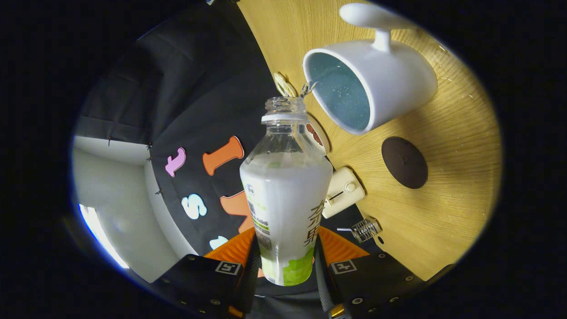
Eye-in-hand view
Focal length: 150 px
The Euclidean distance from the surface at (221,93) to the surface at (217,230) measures 1042 mm.
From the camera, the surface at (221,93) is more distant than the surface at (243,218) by 141 mm.
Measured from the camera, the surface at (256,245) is 105 mm away.
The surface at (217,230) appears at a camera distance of 773 mm.
